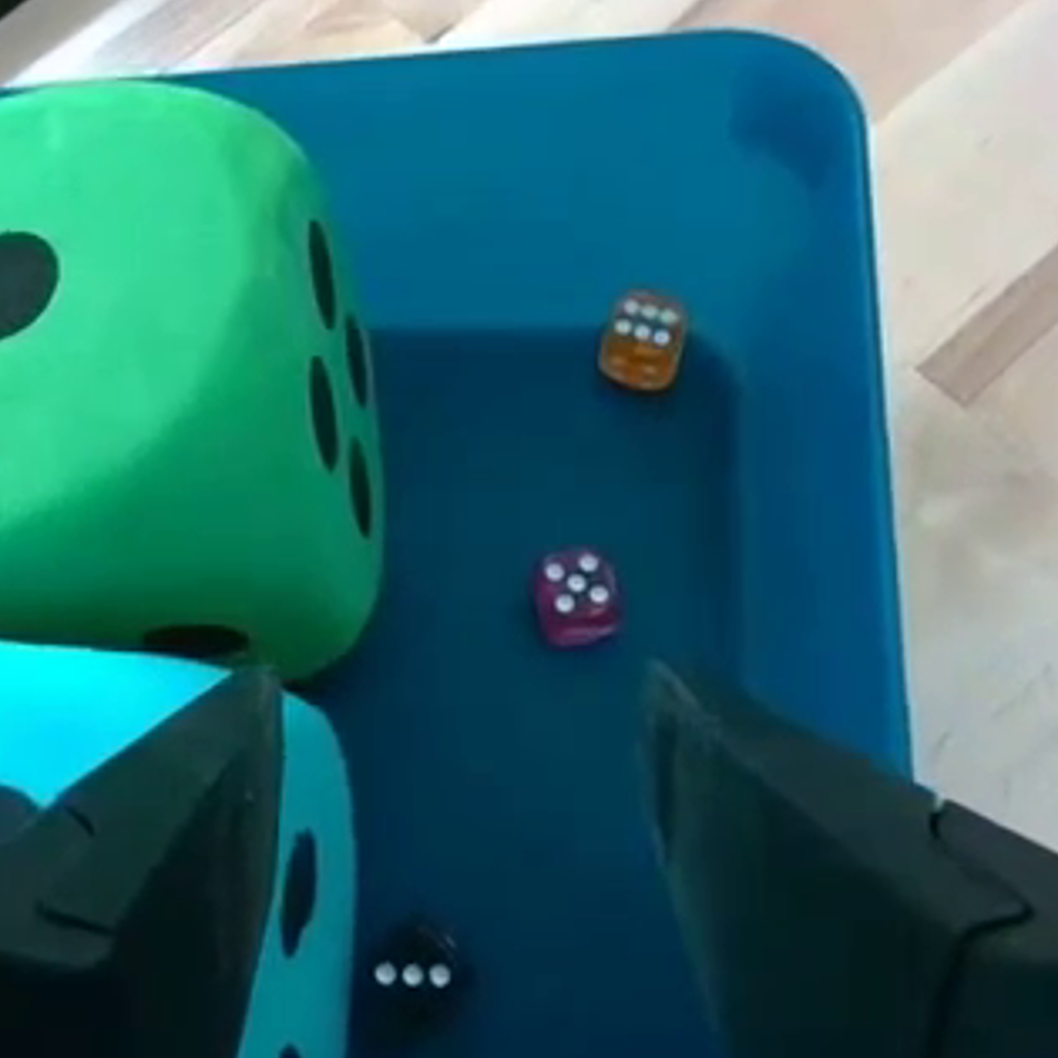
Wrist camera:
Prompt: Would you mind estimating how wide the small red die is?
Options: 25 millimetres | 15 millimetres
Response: 15 millimetres

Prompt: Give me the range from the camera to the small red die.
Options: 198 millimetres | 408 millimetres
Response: 198 millimetres

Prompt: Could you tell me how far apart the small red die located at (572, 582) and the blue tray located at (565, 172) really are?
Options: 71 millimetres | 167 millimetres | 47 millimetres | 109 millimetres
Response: 71 millimetres

